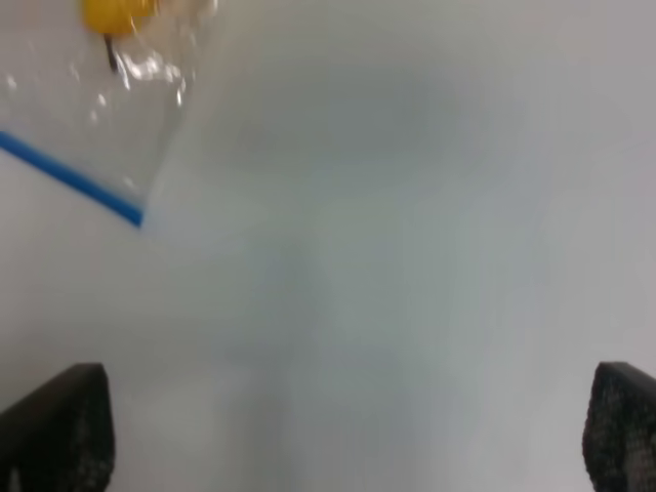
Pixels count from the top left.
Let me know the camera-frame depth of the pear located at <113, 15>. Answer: ~376 mm
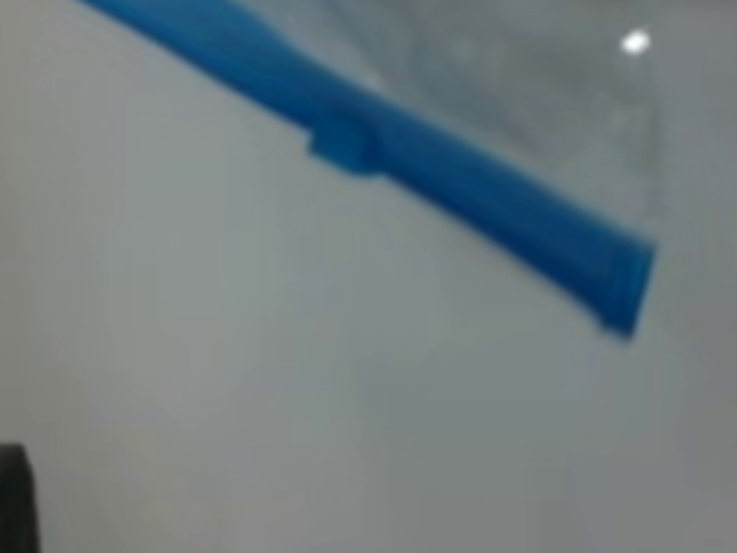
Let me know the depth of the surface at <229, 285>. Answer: ~269 mm
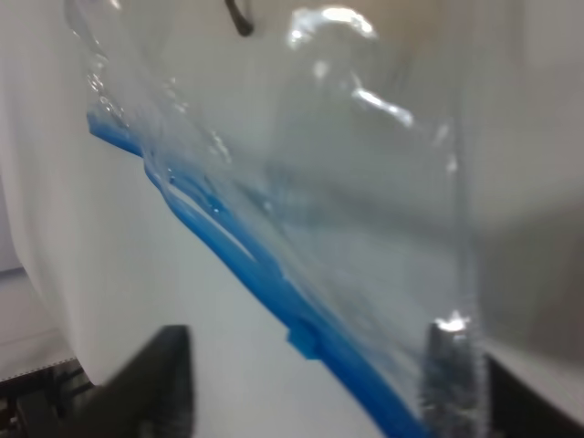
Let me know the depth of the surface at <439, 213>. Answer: ~143 mm
